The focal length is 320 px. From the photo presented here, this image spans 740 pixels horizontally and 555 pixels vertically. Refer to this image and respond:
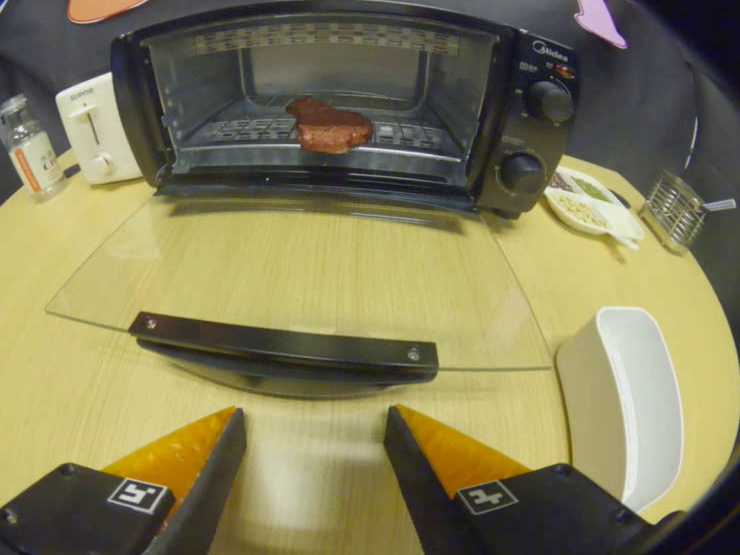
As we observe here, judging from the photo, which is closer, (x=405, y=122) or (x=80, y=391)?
(x=80, y=391)

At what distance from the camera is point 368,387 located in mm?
129

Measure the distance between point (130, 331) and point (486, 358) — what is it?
18.5cm

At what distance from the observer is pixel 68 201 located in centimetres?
25.9

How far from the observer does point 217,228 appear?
0.233 m

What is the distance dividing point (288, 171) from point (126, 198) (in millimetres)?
194

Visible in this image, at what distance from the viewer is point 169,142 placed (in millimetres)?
215

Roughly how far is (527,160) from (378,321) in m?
0.182

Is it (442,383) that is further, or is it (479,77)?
(479,77)

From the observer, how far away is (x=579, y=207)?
0.310 metres

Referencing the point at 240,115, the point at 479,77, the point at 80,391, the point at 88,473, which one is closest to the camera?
the point at 88,473

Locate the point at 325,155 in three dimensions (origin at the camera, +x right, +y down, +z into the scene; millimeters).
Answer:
(-33, -115, 246)

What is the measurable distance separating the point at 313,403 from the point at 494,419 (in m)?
0.095

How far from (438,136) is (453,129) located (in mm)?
30

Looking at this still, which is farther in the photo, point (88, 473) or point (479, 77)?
point (479, 77)

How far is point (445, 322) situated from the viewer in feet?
0.617

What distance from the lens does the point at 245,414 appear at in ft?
0.436

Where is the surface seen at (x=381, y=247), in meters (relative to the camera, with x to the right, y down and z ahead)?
(0.009, -0.025, 0.234)

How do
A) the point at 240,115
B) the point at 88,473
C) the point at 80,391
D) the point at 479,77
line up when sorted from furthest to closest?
1. the point at 240,115
2. the point at 479,77
3. the point at 80,391
4. the point at 88,473

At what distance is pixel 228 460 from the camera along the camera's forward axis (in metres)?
0.096

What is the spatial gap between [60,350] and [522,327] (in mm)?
306

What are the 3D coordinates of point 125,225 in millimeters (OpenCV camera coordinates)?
(-219, -58, 228)

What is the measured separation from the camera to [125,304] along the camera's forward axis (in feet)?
0.536
